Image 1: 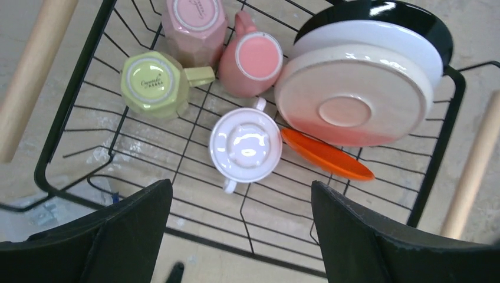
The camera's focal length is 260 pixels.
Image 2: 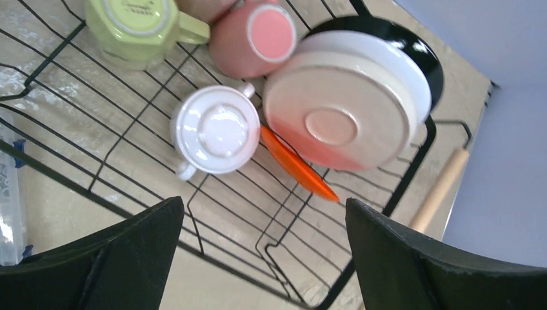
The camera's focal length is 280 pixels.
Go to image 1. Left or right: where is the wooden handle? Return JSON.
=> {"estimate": "left"}
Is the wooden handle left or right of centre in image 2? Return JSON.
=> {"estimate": "right"}
